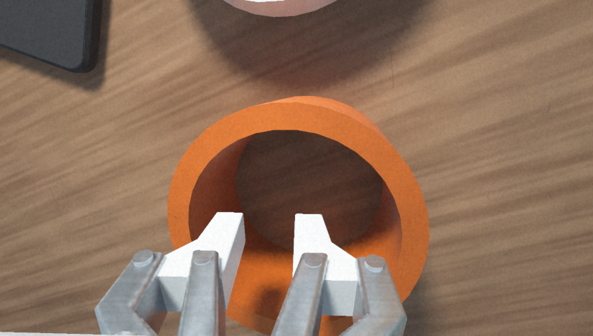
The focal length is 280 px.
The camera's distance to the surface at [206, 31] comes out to 0.130 m.
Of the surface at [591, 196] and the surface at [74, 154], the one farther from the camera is the surface at [74, 154].
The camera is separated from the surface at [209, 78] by 0.136 m.
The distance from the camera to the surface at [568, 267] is 0.134 m.
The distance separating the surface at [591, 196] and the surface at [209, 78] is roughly 0.182 m.
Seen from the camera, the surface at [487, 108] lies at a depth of 0.121 m.
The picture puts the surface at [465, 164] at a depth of 0.128 m.
